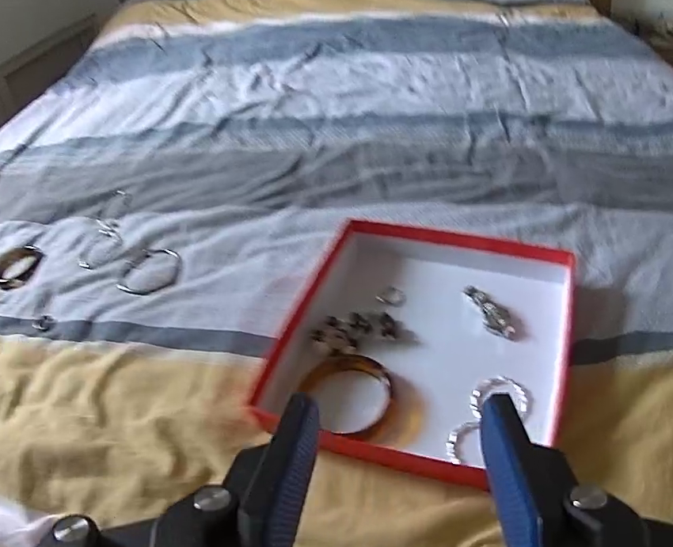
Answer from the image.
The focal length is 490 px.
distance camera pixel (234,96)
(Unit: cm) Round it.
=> 85 centimeters
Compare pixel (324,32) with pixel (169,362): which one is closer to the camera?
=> Pixel (169,362)
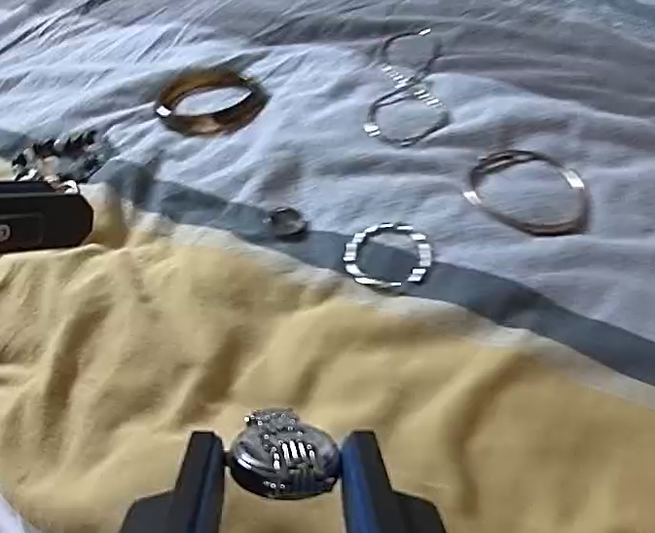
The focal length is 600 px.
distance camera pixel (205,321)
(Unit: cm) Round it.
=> 27 centimeters
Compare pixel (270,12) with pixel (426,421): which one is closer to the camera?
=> Pixel (426,421)
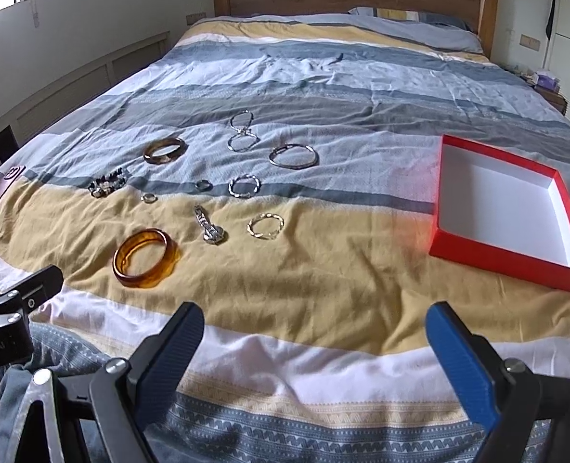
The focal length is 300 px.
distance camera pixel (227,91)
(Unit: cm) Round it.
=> 67 centimeters
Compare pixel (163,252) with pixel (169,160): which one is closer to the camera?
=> Pixel (163,252)
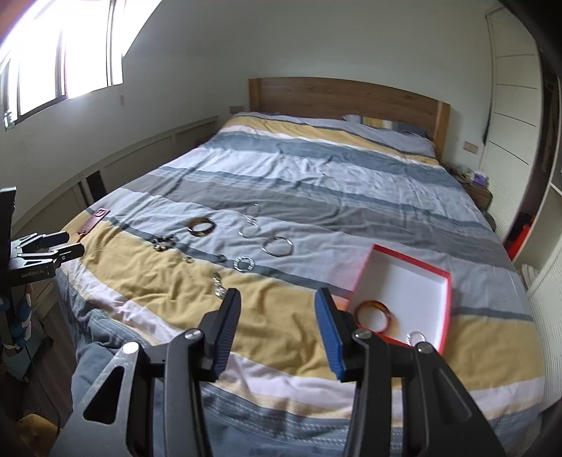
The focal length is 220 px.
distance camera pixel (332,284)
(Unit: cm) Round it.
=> 42 centimeters
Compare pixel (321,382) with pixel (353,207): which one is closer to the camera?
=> Pixel (321,382)
